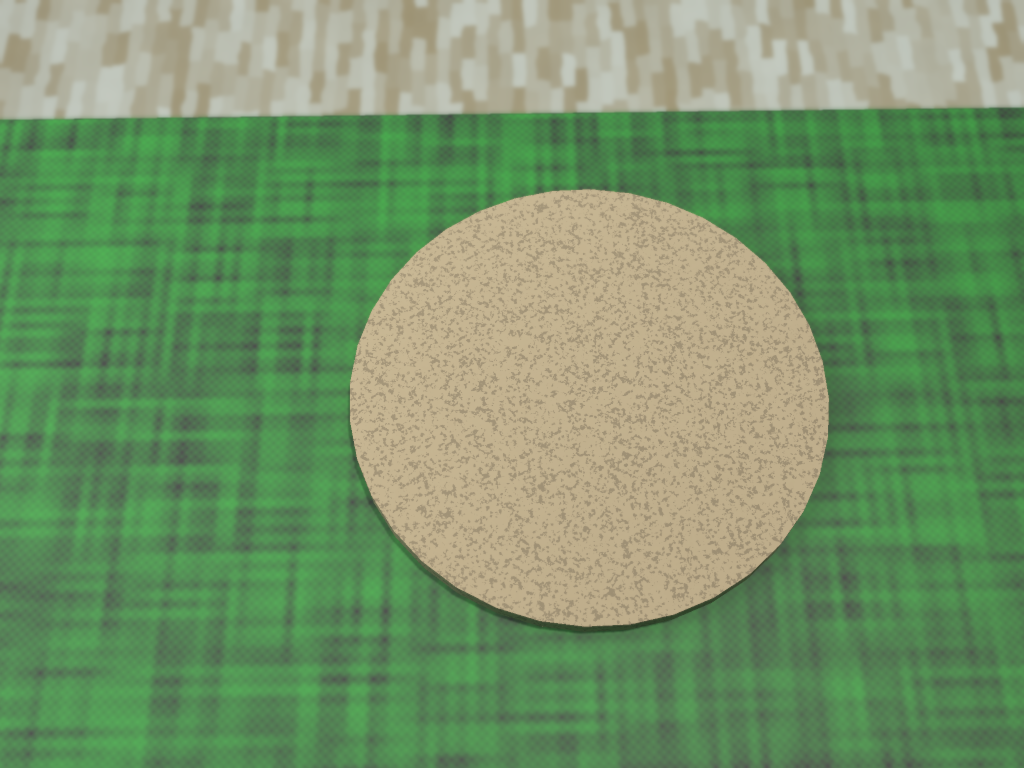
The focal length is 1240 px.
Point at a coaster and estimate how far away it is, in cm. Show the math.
Location: (588, 410)
Endpoints: (350, 410), (828, 410)
Size in the image = 828 - 350 = 478 px
True size ~ 9.4 cm
Depth = focal length * true size / size in the image = 1240 * 9.4 / 478 = 24.4 cm
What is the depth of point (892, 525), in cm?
23.7
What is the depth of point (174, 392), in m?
0.25
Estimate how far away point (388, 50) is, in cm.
120.9
